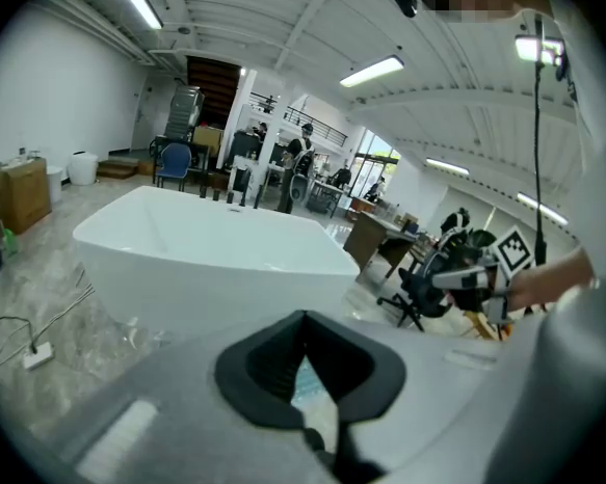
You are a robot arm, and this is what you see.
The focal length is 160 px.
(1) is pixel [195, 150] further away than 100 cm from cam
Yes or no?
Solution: yes
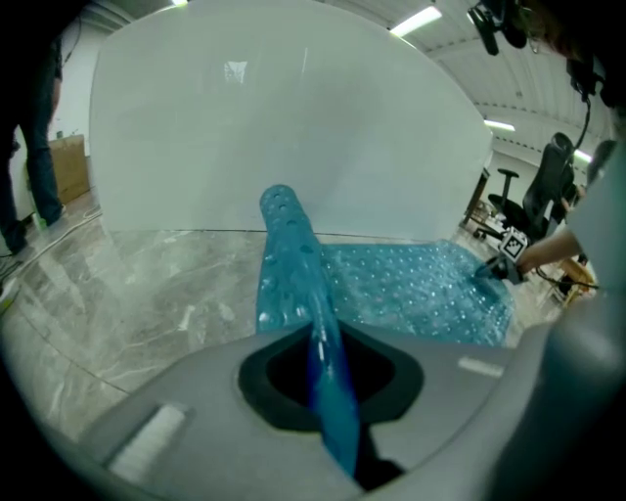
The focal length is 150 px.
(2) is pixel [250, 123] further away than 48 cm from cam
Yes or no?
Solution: no
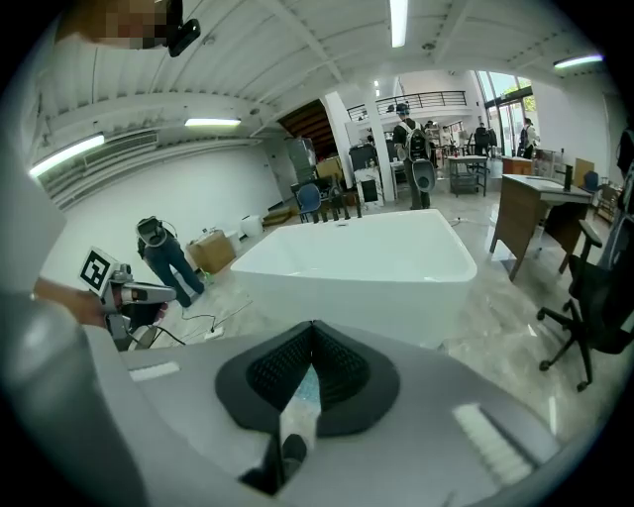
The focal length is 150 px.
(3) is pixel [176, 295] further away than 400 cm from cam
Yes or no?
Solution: no
